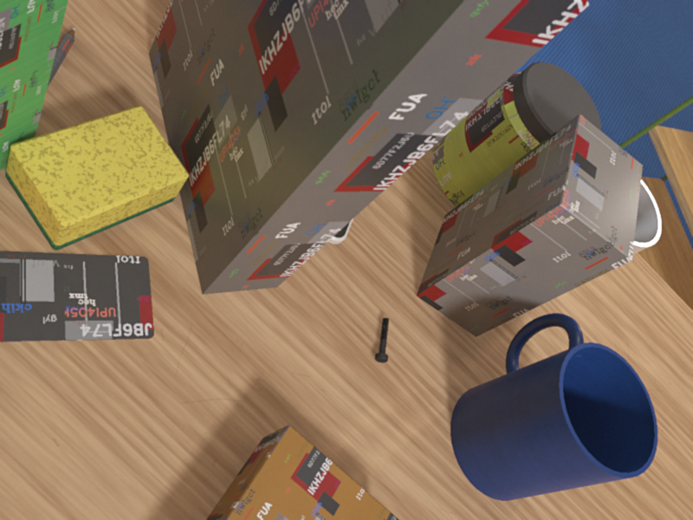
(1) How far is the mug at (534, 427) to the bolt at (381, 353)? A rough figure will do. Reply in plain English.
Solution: approx 5 inches
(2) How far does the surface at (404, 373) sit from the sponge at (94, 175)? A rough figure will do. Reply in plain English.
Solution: I'd say 10 inches.
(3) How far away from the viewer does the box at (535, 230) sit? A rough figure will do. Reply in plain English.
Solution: Somewhere near 17 inches.
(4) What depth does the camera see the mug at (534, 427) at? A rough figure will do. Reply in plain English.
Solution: 17 inches, roughly.
